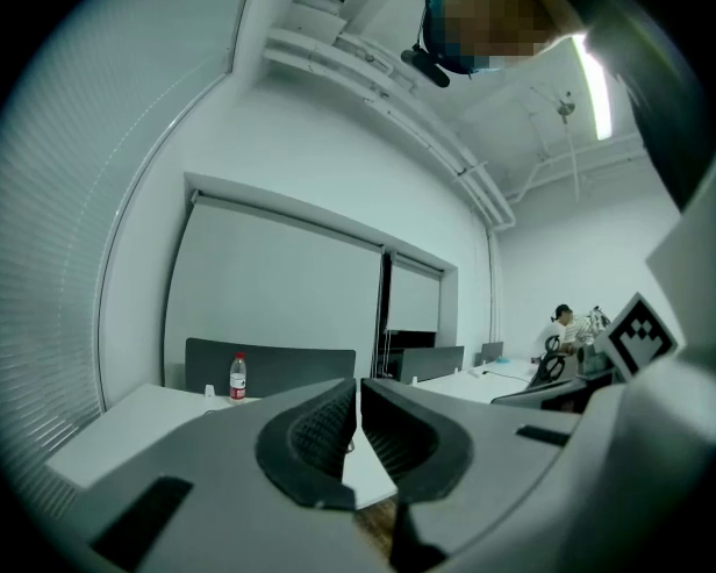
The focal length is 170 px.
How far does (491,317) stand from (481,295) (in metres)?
0.421

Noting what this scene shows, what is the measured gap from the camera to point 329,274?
41.78 inches

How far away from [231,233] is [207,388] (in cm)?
77.1

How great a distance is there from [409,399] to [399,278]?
1.379 meters

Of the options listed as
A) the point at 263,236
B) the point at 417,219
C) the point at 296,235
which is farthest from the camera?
the point at 417,219

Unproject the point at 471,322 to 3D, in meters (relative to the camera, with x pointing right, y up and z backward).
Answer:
(1.172, -0.367, -1.612)

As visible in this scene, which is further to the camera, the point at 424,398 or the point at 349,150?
the point at 349,150

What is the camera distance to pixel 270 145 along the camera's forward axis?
79.7cm

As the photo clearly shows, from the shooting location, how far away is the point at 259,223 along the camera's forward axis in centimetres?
88.1

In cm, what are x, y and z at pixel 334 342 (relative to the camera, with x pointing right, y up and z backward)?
(-14.4, -34.0, -102.7)

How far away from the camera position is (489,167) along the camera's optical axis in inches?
70.32

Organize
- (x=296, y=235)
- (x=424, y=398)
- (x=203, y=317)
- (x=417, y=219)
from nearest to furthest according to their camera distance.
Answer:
1. (x=424, y=398)
2. (x=203, y=317)
3. (x=296, y=235)
4. (x=417, y=219)

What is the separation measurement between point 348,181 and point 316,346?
1.048 m

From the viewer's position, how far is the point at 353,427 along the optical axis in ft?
0.317

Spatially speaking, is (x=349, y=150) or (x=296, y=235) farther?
(x=349, y=150)

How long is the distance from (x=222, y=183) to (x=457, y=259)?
1905mm

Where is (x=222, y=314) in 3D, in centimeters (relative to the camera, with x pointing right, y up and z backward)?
(-68.2, -13.8, -74.3)

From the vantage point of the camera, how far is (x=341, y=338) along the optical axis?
105.3 cm

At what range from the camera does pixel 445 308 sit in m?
1.586

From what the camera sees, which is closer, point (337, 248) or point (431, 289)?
point (337, 248)

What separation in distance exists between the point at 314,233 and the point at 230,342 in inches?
30.67

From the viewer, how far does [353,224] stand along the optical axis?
1067mm

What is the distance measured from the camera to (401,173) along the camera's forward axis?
4.356ft
